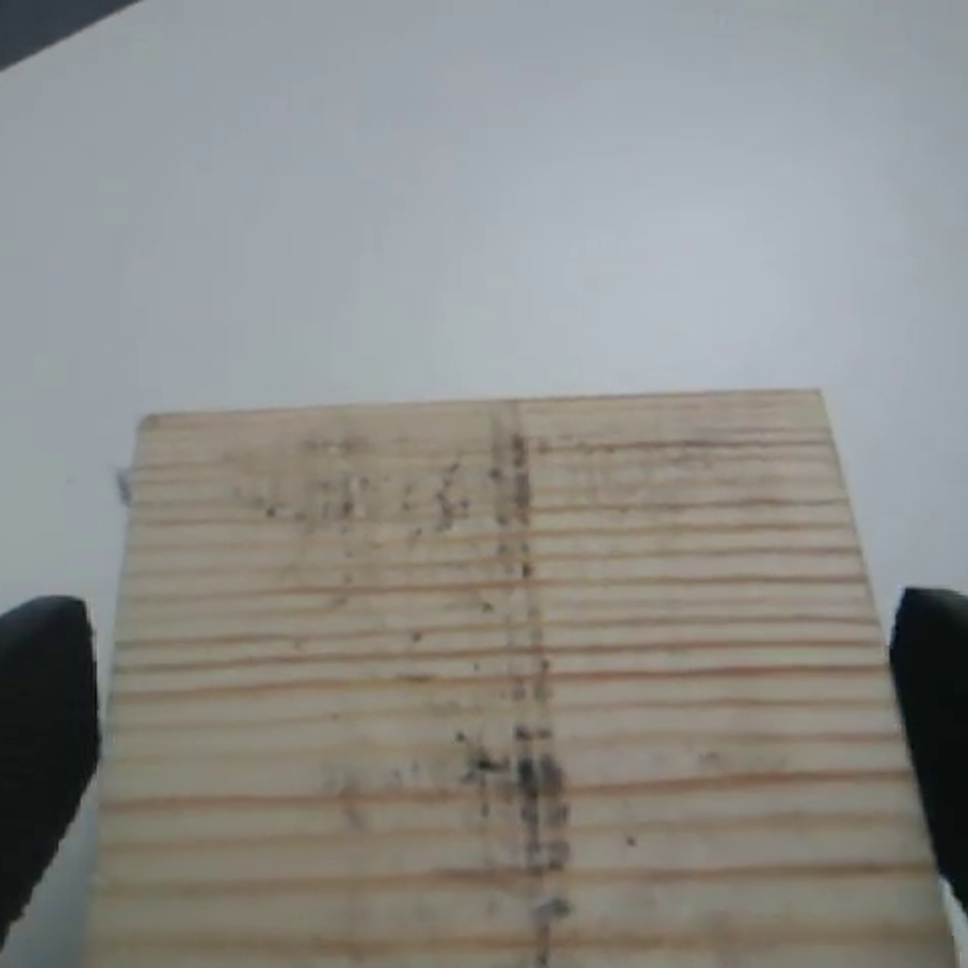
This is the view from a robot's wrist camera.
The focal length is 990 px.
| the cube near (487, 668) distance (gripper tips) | 2.0cm |
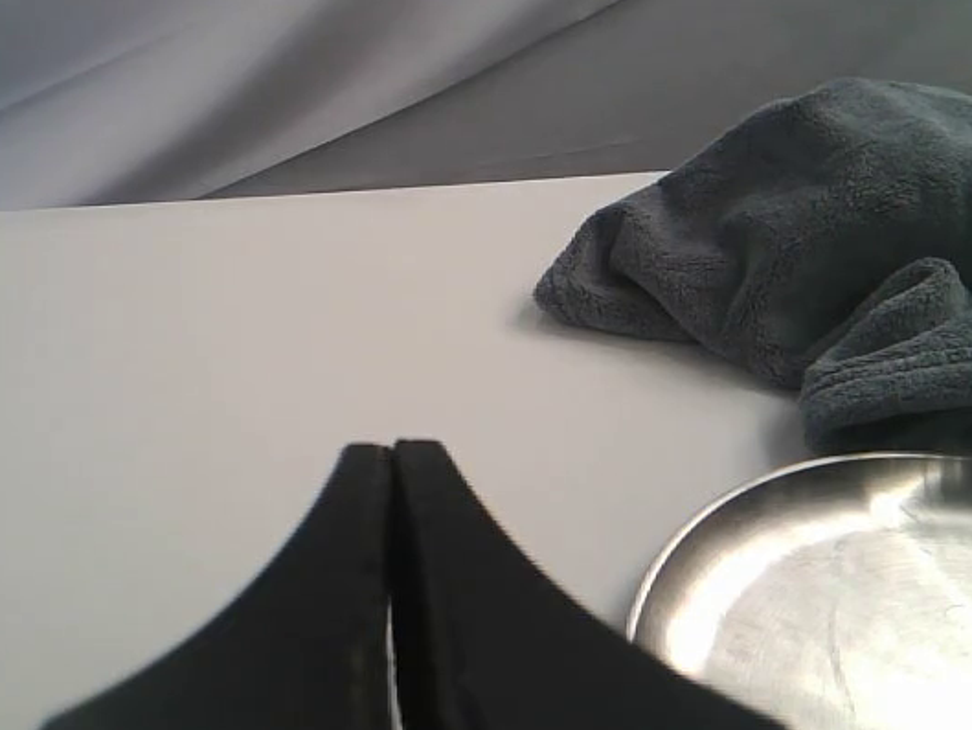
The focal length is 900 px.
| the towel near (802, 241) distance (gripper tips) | 36.7cm |
